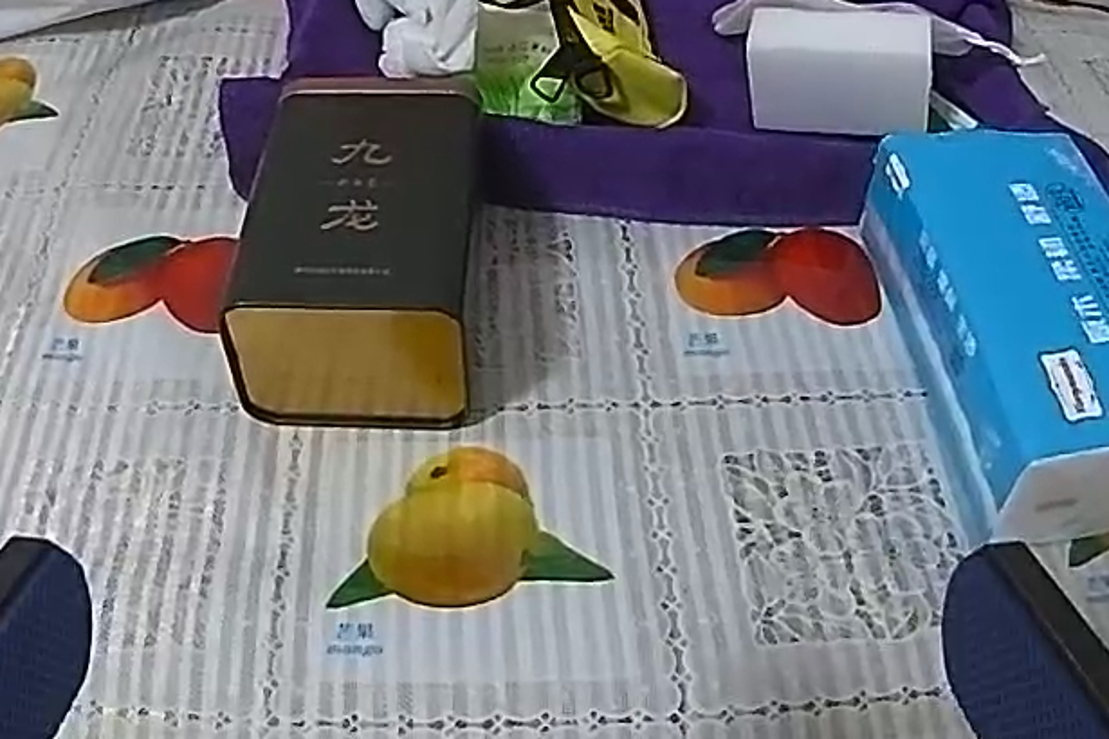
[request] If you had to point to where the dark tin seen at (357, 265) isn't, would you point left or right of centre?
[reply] Right.
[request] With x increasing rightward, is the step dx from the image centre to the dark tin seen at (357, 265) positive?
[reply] No.
